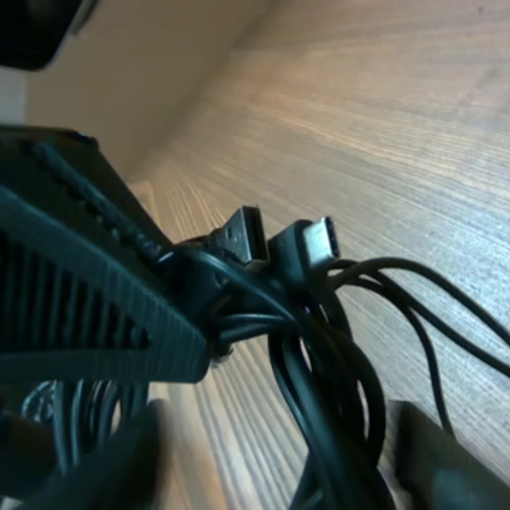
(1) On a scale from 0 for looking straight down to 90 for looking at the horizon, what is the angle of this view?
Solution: about 59 deg
